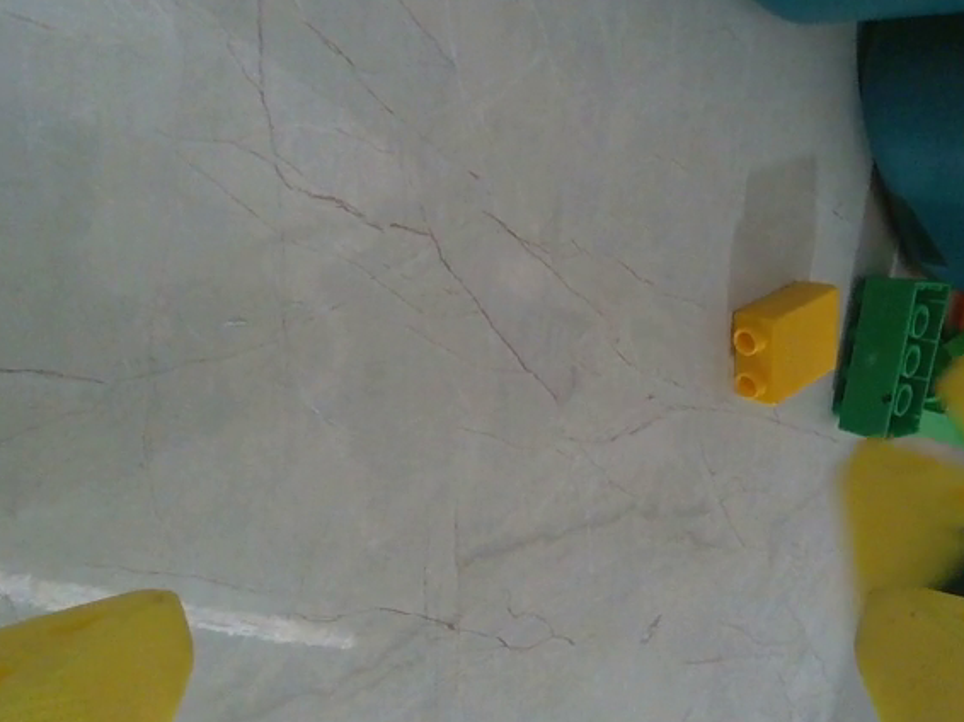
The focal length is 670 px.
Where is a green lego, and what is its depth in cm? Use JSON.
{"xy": [891, 343], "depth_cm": 25.0}
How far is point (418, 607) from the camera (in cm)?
17.1
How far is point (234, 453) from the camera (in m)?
0.134
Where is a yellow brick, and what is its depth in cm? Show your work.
Pixel: (786, 336)
Edges: (786, 286), (786, 397)
Apparent size = 397 − 286 = 111 px
Real size ≈ 3.9 cm
Distance = focal length × real size / apparent size = 670 × 3.9 / 111 = 23.5 cm
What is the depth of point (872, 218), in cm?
26.3
